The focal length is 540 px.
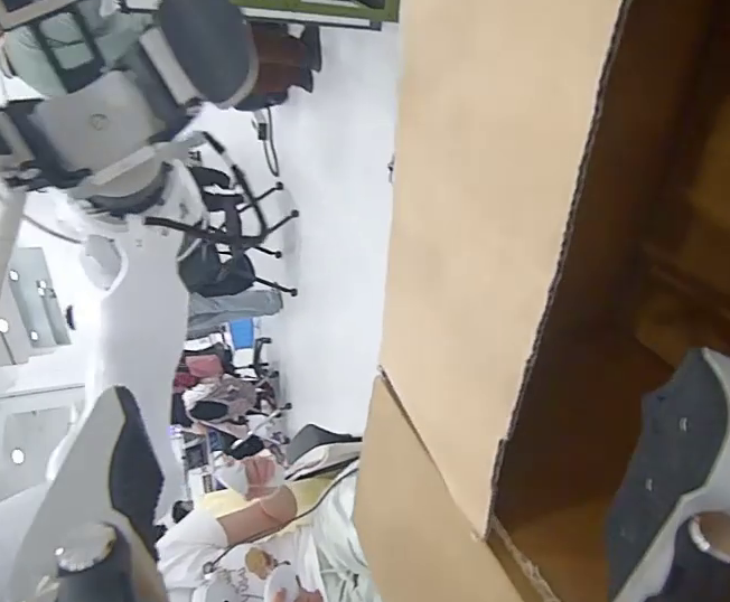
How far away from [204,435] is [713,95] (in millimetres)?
4284

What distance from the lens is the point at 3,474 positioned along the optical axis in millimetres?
5059

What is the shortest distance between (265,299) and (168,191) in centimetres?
331.5

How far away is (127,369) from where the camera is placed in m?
0.444

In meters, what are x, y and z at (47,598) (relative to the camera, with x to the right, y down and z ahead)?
(-0.048, 0.044, 0.077)

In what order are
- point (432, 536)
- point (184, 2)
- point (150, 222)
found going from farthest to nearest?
1. point (150, 222)
2. point (184, 2)
3. point (432, 536)

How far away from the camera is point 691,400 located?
0.088m

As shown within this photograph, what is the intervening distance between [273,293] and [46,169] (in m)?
3.439

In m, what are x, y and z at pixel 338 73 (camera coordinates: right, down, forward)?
(-0.118, -0.979, 2.414)

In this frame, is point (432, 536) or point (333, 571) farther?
point (333, 571)

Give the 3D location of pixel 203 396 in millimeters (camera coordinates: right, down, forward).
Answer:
(-1246, 727, 4136)

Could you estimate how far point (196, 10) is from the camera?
0.930 ft

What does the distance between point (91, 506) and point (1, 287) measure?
6760 mm

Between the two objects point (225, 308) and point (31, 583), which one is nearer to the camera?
point (31, 583)

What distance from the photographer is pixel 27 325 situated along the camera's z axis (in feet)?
18.835

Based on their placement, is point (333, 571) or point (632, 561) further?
point (333, 571)

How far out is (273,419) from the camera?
3990mm

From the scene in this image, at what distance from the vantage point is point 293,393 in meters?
3.689

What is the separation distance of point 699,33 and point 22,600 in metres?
0.311

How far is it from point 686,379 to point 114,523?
0.338 ft

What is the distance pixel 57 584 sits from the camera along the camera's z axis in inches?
3.04

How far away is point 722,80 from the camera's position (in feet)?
0.783

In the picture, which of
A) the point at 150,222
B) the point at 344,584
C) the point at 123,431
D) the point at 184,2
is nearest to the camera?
the point at 123,431
